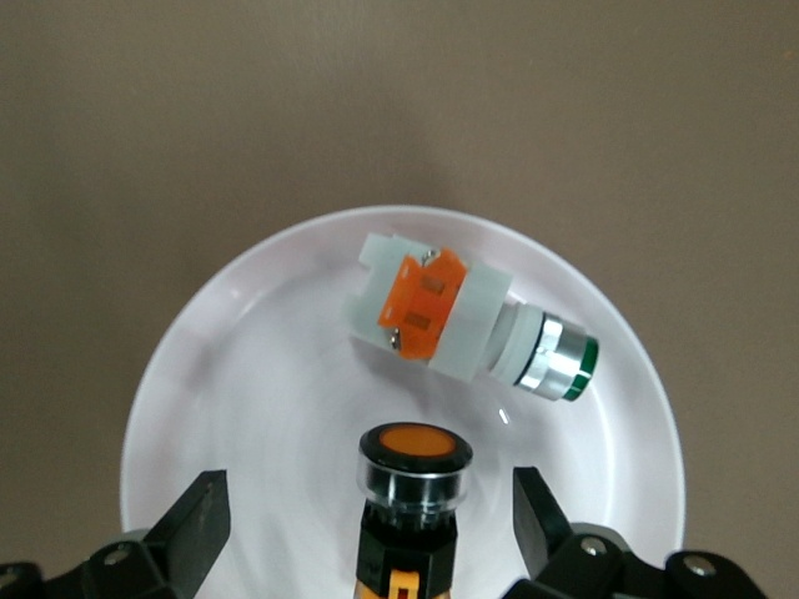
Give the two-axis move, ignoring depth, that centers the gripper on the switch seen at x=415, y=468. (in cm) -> Right 1 centimeter, up 2 centimeters
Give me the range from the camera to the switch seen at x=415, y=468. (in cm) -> Roughly 13 centimeters
